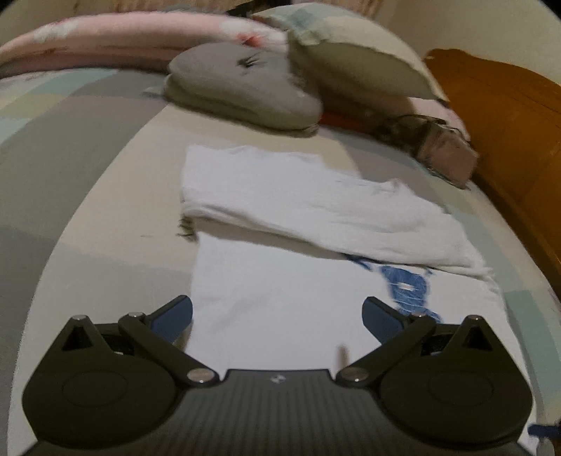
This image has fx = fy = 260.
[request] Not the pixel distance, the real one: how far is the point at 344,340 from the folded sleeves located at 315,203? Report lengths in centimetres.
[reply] 16.1 cm
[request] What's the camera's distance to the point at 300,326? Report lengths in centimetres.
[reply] 18.0 cm
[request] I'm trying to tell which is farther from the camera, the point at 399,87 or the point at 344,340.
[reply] the point at 399,87
